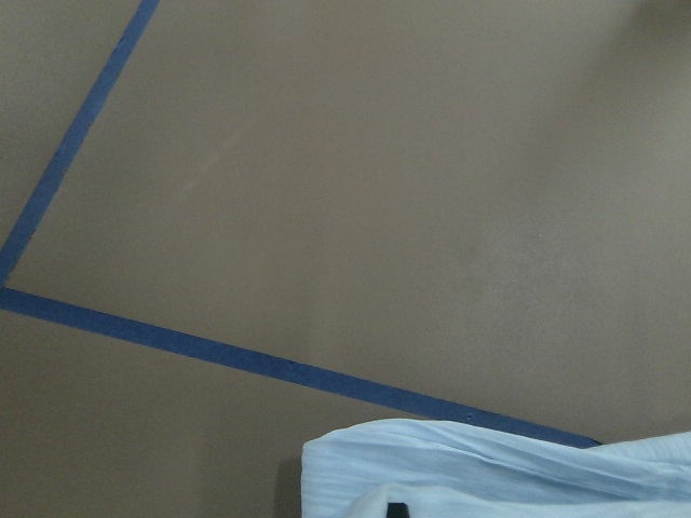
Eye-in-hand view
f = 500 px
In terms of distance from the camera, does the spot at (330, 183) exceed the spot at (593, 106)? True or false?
False.
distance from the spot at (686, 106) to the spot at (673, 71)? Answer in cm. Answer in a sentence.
The direct distance between the spot at (686, 106) and the spot at (673, 71) works out to 3.2 centimeters.
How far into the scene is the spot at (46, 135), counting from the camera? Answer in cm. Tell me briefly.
The spot at (46, 135) sits 26.5 centimeters from the camera.
